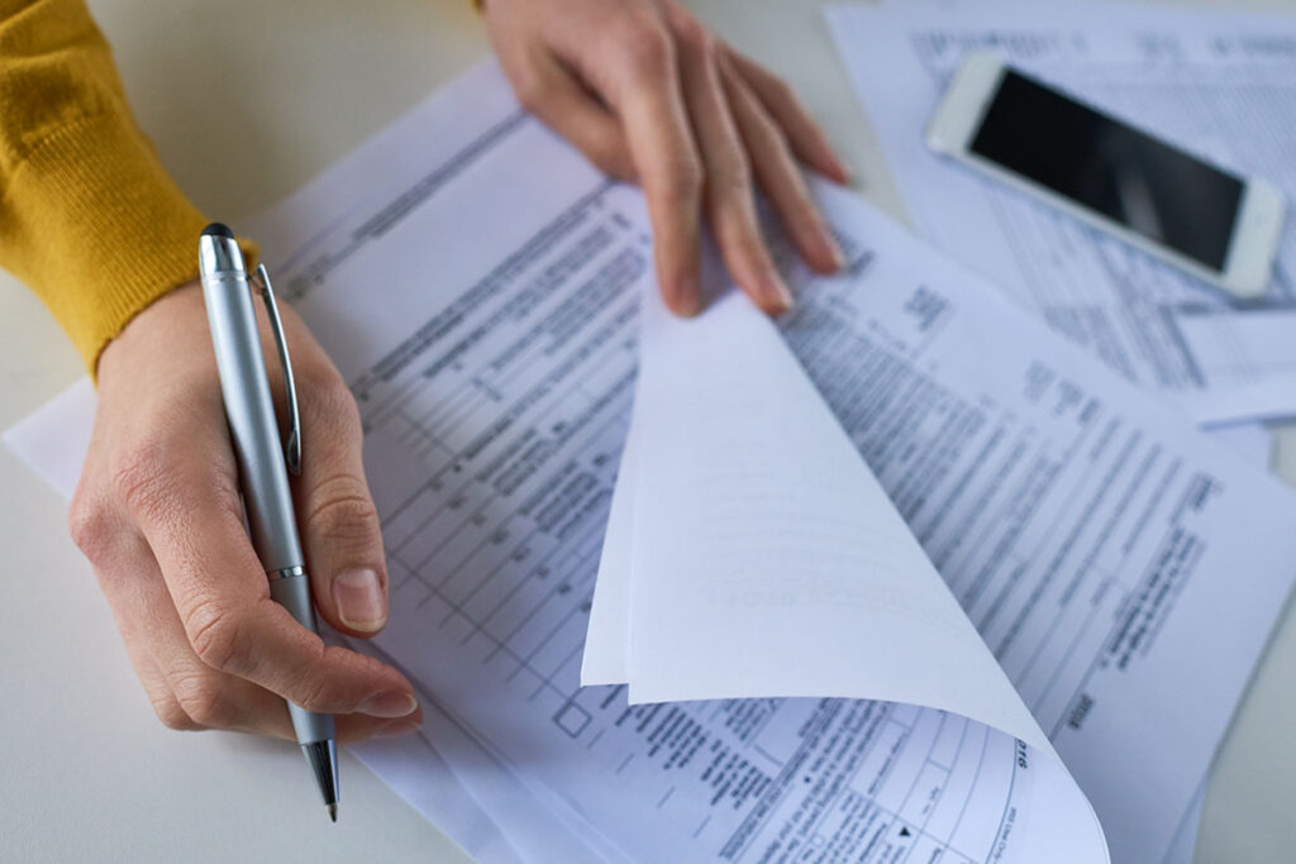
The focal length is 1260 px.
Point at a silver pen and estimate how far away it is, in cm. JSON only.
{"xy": [266, 456], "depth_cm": 25.8}
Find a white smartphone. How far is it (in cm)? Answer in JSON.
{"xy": [1111, 175], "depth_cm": 40.9}
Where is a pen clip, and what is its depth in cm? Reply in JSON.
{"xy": [286, 368], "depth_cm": 26.7}
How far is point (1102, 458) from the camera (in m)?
0.341
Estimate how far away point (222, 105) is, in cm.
35.6
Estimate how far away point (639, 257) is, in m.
0.359
